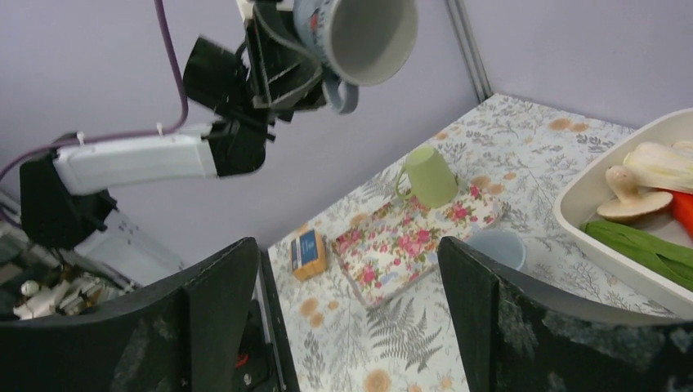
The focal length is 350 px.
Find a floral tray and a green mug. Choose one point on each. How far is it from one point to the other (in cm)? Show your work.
Floral tray: at (386, 248), depth ≈ 67.3 cm
Green mug: at (434, 189), depth ≈ 66.0 cm
Offset in the image plane ≈ 14.2 cm
Depth offset = 67.3 − 66.0 = 1.3 cm
Total distance = √(offset in the image plane² + depth offset²) = √(14.2² + 1.3²) = 14.3 cm
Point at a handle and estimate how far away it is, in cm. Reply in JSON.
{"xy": [342, 104], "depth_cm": 28.4}
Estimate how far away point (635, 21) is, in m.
0.50
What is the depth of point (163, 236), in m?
0.85
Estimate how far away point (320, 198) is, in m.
0.93
